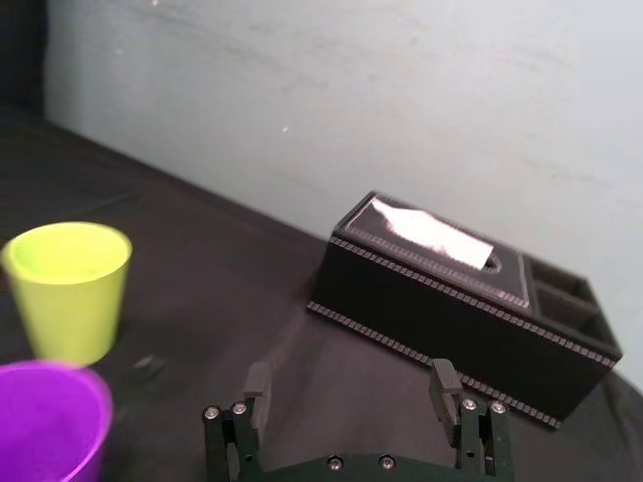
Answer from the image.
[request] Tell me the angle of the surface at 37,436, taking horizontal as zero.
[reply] about 82°
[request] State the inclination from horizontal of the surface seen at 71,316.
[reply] about 83°
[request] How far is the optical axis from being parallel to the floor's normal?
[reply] about 62°
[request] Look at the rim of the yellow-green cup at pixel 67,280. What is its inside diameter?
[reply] about 2.3 in
